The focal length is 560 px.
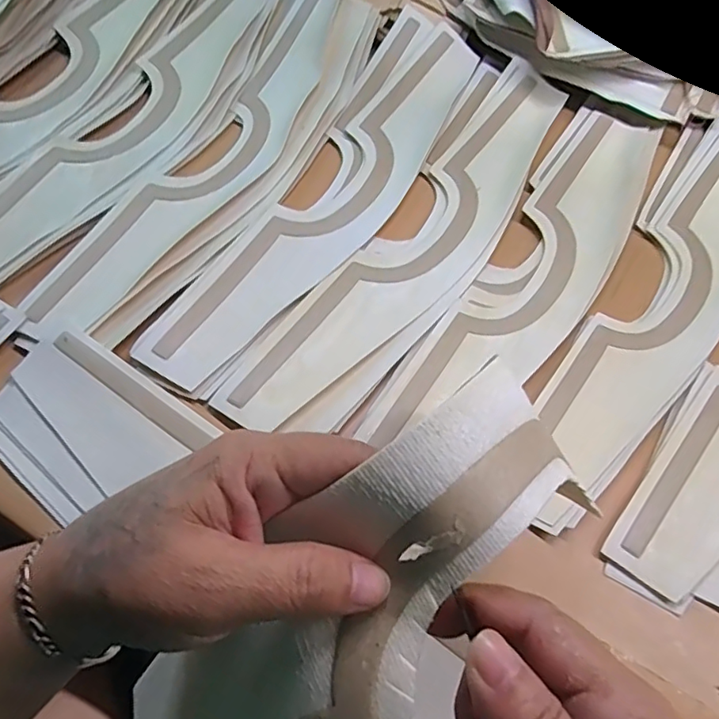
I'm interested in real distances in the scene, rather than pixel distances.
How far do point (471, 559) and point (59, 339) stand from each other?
0.34m

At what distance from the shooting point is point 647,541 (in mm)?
357

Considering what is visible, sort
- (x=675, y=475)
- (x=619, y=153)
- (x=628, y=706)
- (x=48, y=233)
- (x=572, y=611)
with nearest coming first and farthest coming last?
(x=628, y=706) → (x=572, y=611) → (x=675, y=475) → (x=48, y=233) → (x=619, y=153)

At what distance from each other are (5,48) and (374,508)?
0.59m

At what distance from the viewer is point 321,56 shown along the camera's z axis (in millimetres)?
544

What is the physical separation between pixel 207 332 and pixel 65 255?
134 mm

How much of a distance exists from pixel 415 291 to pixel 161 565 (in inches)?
12.74

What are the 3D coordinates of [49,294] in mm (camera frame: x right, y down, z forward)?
(-230, -48, 416)

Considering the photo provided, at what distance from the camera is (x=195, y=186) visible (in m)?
0.48

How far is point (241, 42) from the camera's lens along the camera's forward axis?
1.839 feet

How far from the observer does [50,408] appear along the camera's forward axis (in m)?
0.39

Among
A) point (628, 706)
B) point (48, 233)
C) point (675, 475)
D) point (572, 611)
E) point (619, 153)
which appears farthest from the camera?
point (619, 153)

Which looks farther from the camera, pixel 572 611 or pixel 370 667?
pixel 572 611

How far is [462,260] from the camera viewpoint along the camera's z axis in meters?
0.46

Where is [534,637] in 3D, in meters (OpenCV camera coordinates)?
(0.051, 0.081, 0.163)

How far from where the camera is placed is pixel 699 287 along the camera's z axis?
453 mm

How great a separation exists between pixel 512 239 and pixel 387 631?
1.216ft

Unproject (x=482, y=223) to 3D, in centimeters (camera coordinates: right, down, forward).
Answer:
(10.4, -11.4, 47.2)

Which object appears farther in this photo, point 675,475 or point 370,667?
point 675,475

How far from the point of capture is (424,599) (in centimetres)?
16.8

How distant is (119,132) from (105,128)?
0.045 ft

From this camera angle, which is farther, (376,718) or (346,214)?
(346,214)

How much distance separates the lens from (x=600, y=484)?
0.37 meters
